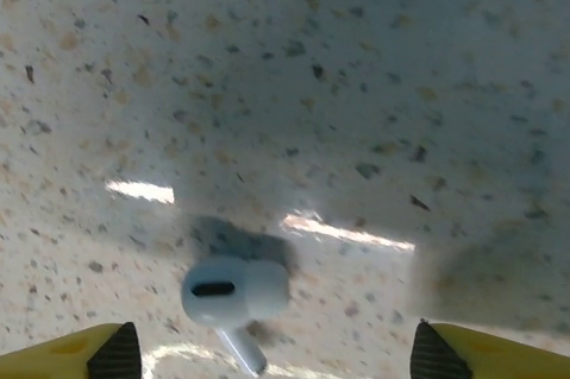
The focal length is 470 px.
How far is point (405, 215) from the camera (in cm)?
9.1
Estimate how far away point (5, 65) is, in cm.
9.6
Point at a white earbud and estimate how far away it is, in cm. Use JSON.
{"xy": [227, 291], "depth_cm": 9.4}
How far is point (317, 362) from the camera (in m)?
0.111
